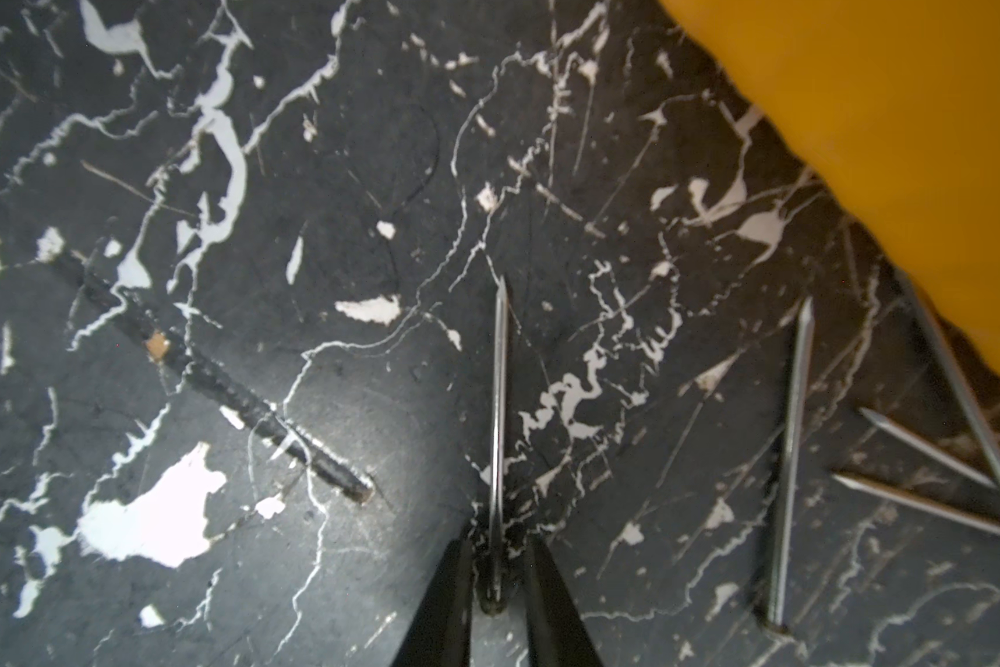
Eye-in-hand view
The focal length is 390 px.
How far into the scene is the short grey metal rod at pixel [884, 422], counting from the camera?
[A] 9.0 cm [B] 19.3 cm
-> A
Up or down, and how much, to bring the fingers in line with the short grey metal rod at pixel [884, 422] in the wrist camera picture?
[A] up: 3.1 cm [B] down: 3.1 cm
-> A
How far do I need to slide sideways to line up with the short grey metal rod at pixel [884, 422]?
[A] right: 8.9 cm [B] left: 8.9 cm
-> A
